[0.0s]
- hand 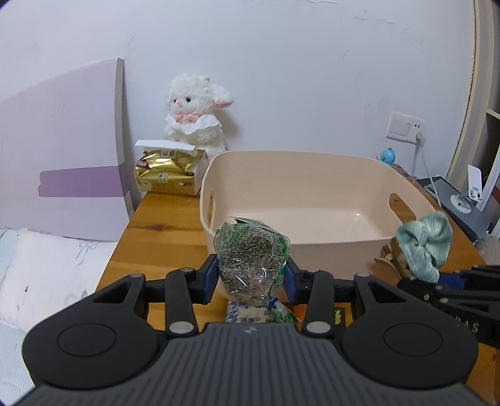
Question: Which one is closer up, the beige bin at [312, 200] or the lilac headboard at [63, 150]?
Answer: The beige bin.

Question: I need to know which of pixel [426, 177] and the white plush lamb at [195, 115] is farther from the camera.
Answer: Pixel [426, 177].

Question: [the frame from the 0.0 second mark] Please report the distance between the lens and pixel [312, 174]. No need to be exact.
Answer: 385mm.

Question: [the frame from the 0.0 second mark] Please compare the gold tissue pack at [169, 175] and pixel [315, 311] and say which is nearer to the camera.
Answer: Pixel [315, 311].

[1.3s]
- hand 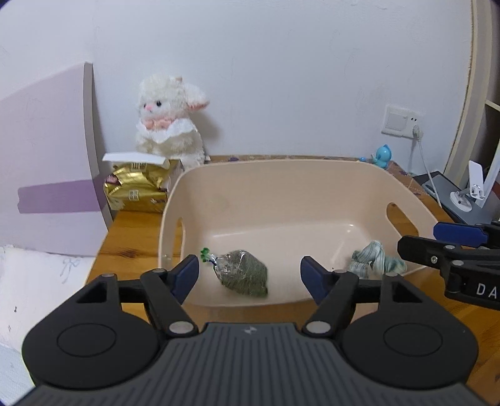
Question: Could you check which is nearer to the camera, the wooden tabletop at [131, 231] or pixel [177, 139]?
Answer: The wooden tabletop at [131, 231].

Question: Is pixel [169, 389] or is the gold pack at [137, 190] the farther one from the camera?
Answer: The gold pack at [137, 190].

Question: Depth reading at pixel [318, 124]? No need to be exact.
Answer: 571mm.

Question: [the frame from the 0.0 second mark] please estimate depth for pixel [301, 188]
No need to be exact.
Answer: 397mm.

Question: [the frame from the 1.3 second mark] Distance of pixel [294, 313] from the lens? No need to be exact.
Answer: 150mm.

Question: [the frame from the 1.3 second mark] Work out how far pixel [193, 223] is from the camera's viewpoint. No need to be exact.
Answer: 309mm.

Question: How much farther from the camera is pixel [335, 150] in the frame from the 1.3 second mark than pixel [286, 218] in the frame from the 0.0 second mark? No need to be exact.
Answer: 217mm.

